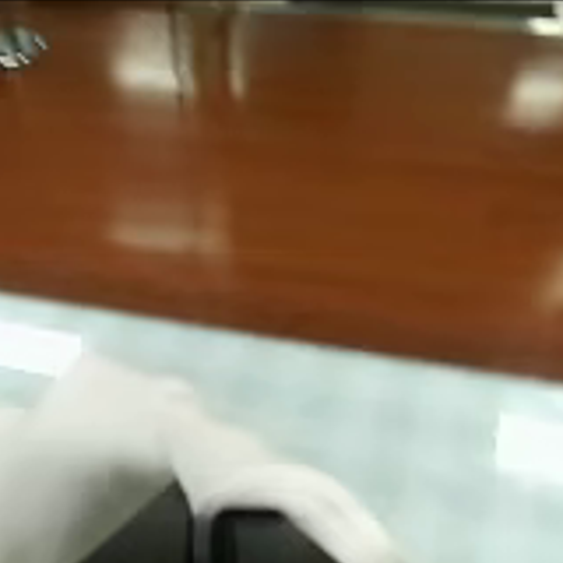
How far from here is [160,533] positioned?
150 millimetres

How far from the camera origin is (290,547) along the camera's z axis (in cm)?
14.6

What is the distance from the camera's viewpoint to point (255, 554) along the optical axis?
0.472 feet

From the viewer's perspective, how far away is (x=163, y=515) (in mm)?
160
